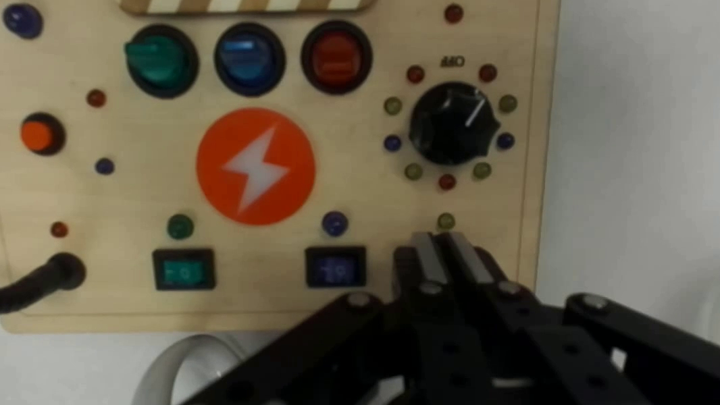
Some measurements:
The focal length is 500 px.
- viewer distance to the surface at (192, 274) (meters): 0.175
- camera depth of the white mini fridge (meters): not in this picture
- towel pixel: can't see any towel
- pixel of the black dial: (450, 129)
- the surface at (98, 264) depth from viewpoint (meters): 0.177
